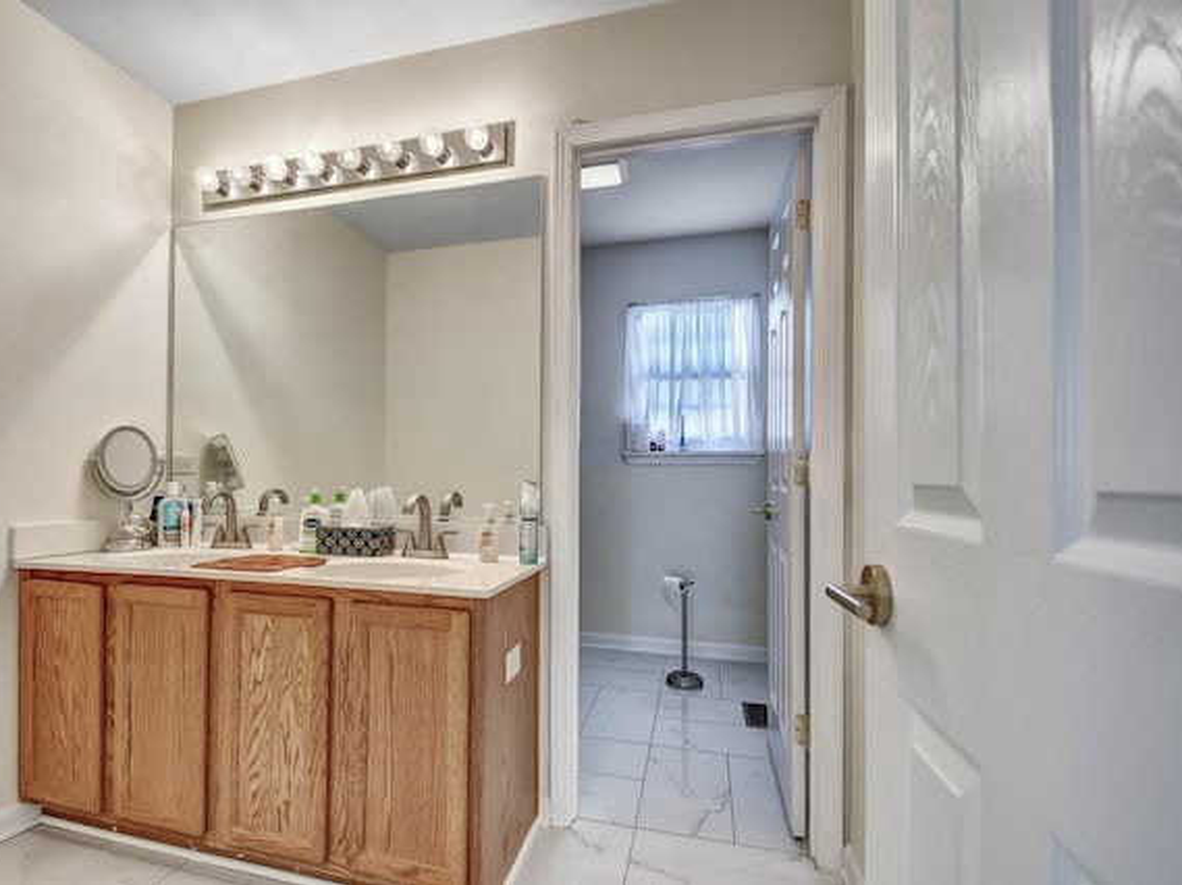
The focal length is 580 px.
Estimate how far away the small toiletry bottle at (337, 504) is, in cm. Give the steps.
Opposite edges: (340, 487), (335, 526)
Physical size ≈ 14.9 cm
Size in the image = √((340 - 335)² + (526 - 487)²) = 39 px
Depth = focal length × physical size / size in the image = 580 × 14.9 / 39 = 221.6 cm
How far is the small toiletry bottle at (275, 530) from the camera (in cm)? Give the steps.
Opposite edges: (275, 505), (275, 550)
Physical size ≈ 17.2 cm
Size in the image = 550 - 505 = 45 px
Depth = focal length × physical size / size in the image = 580 × 17.2 / 45 = 221.7 cm
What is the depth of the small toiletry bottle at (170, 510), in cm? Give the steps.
Opposite edges: (171, 481), (168, 546)
Physical size ≈ 25.1 cm
Size in the image = √((171 - 168)² + (546 - 481)²) = 65 px
Depth = focal length × physical size / size in the image = 580 × 25.1 / 65 = 224.0 cm
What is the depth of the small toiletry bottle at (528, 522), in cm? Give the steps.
Opposite edges: (530, 480), (527, 564)
Physical size ≈ 27.1 cm
Size in the image = √((530 - 527)² + (564 - 480)²) = 84 px
Depth = focal length × physical size / size in the image = 580 × 27.1 / 84 = 187.1 cm
